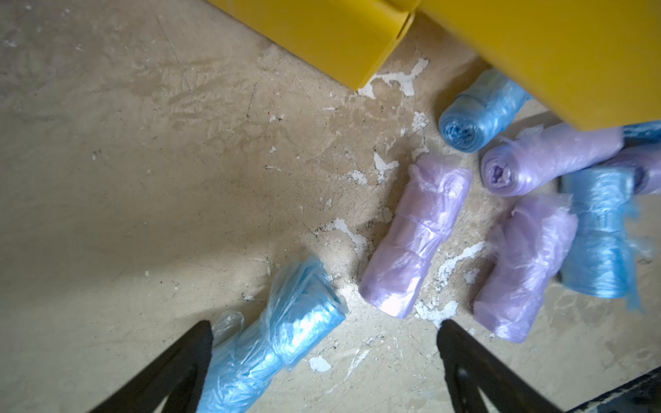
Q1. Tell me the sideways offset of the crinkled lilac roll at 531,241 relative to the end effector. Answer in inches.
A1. Close to 5.8 in to the right.

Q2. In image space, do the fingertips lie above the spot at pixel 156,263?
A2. No.

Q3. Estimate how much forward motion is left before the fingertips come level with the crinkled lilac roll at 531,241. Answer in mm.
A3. Looks like 76 mm.

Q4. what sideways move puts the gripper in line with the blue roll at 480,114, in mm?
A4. 99 mm to the right to line up with the blue roll at 480,114.

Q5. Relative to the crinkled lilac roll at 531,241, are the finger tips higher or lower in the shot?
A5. In the shot, the finger tips appear lower than the crinkled lilac roll at 531,241.

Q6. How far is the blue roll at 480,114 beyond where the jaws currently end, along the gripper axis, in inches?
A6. 3.8 in along the approach axis.

